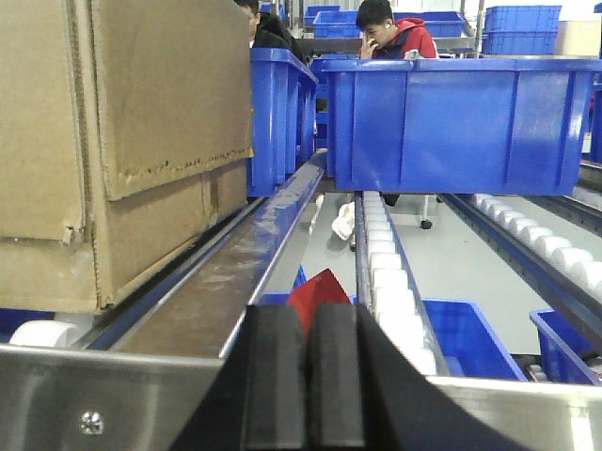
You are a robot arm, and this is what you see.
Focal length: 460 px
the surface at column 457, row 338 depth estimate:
103.6 cm
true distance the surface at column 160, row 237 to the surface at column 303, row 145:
54.9 cm
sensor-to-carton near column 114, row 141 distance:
24.0 cm
